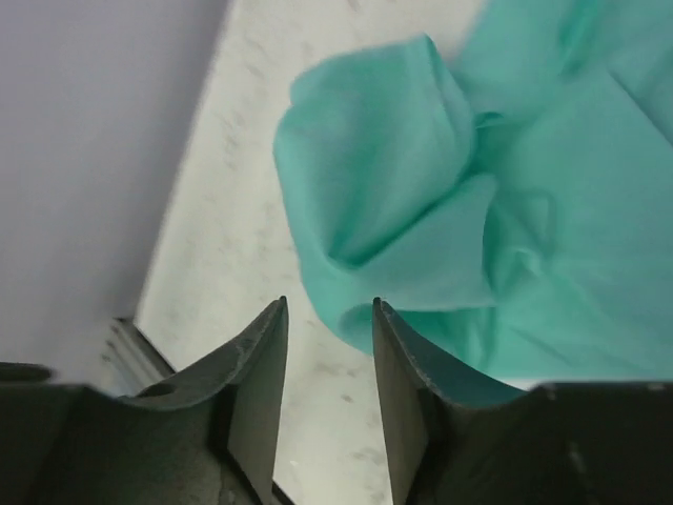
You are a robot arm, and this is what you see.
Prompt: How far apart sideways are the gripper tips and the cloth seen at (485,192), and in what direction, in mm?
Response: For the fingers to line up with the cloth seen at (485,192), the hand should shift 119 mm right.

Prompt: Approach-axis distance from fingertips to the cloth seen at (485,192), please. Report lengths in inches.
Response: The approach depth from the fingertips to the cloth seen at (485,192) is about 6.3 in.

